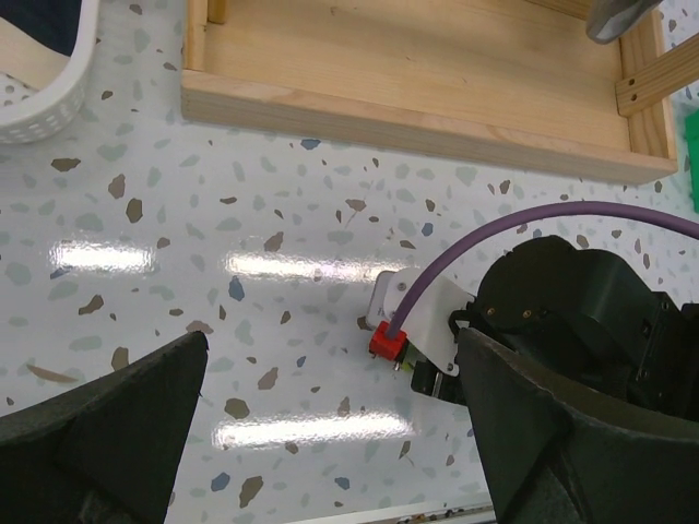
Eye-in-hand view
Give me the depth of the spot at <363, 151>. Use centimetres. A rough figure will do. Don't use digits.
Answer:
Forty-three centimetres.
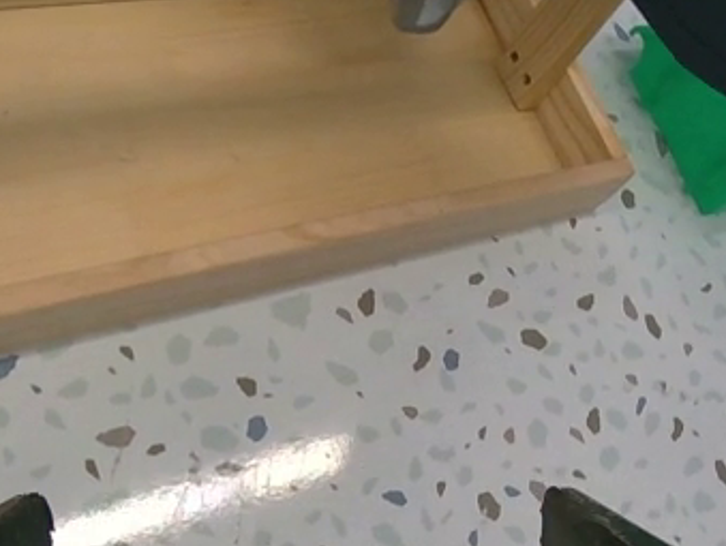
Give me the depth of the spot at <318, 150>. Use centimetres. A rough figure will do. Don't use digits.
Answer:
Fifty-eight centimetres.
